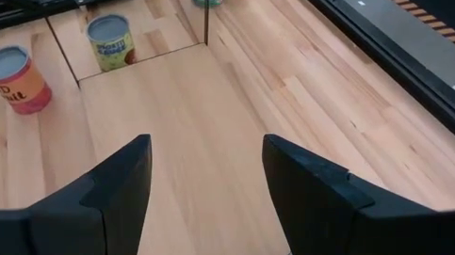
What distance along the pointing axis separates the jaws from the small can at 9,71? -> 29.8cm
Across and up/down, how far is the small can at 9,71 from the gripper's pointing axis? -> 24.5cm to the left, 6.0cm down
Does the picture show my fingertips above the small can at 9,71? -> no
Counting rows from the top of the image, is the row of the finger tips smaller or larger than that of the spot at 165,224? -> smaller
